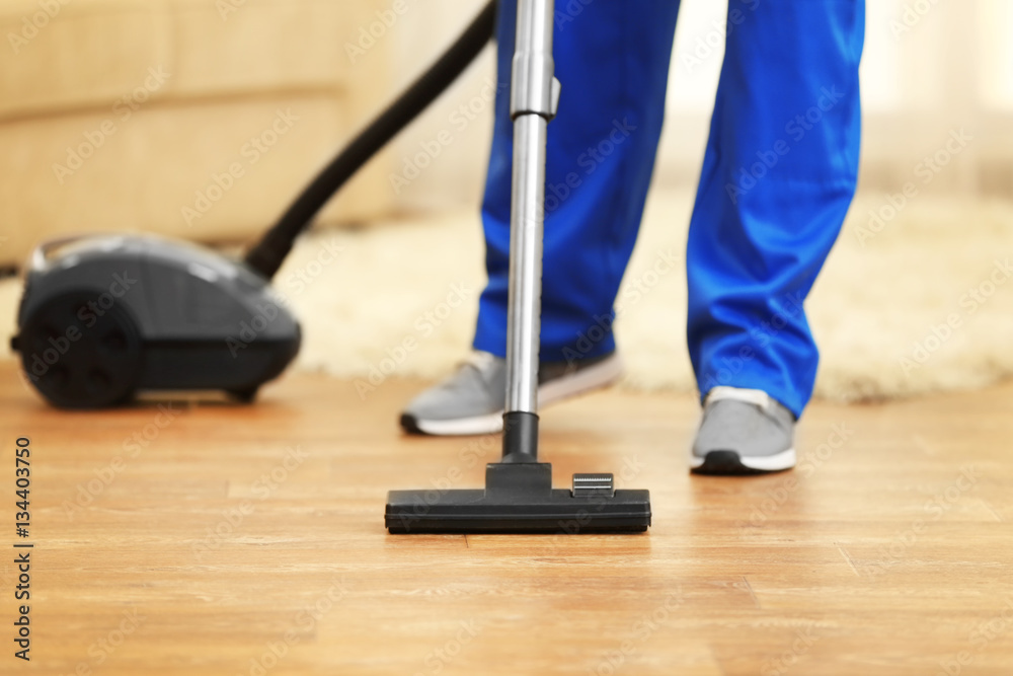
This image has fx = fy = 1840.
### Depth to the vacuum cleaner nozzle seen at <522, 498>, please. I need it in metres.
1.757 m

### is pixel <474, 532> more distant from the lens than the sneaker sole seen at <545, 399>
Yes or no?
no

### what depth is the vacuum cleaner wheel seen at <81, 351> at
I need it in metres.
2.284 m

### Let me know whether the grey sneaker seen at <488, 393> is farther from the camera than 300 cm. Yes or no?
no

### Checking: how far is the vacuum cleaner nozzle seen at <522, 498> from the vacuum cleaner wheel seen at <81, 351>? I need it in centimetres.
77.0 cm

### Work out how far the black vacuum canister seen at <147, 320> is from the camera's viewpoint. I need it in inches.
89.7 in

